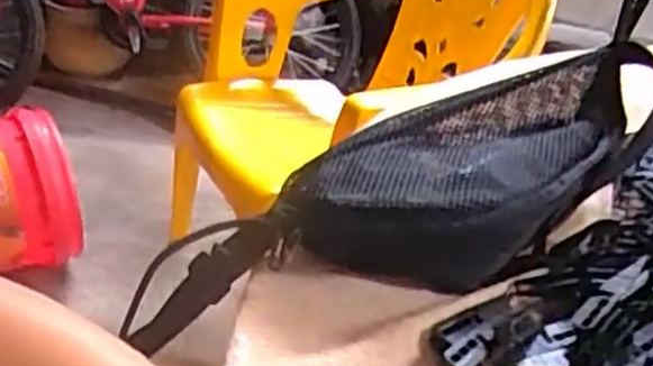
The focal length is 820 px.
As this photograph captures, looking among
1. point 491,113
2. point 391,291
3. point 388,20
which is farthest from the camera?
point 388,20

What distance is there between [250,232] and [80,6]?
1.63 metres

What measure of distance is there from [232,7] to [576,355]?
1.17 m

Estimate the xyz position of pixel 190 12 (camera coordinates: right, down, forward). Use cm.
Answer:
(-32.0, -40.0, 193.9)

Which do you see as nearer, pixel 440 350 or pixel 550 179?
pixel 440 350

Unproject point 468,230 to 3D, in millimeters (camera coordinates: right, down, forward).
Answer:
(82, 28, 473)

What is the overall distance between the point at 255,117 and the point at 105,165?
57.2cm

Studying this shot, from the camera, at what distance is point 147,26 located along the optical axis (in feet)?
6.39

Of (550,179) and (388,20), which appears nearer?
(550,179)

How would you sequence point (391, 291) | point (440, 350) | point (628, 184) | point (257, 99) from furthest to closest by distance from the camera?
point (257, 99) → point (628, 184) → point (391, 291) → point (440, 350)

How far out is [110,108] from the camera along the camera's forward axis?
6.669 ft

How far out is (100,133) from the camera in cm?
197.0

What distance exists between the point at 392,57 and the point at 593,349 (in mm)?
1206

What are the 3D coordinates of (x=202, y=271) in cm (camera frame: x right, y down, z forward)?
(-7.7, 5.5, 50.8)

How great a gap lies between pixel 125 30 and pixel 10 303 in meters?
1.68

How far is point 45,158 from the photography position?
1440 millimetres

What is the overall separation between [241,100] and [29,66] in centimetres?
60.5

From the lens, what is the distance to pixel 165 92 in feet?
6.63

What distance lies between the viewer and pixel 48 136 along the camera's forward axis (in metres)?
1.46

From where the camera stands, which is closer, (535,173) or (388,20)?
(535,173)

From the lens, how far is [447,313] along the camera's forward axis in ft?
1.53

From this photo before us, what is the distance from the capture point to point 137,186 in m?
1.92

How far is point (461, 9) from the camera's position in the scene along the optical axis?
1484 mm
